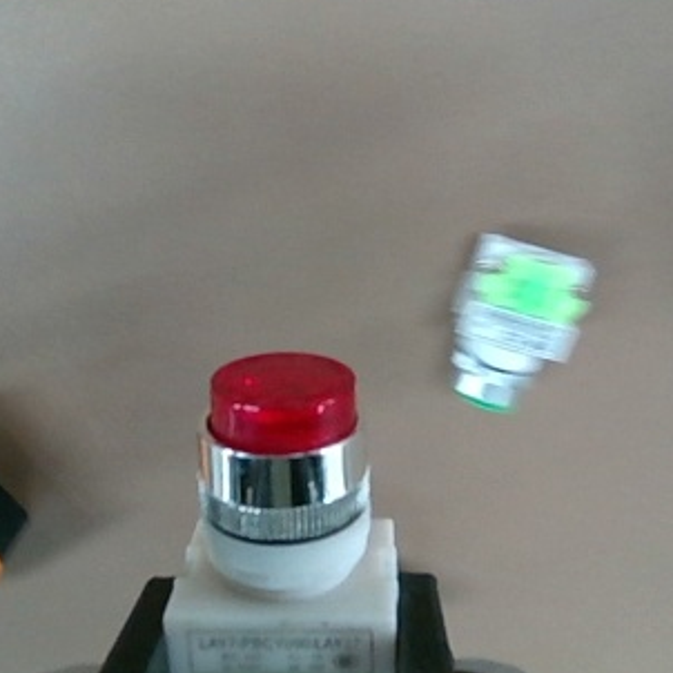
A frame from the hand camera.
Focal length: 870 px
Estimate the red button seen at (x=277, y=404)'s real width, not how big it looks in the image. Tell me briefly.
Around 2.2 centimetres, I'd say.
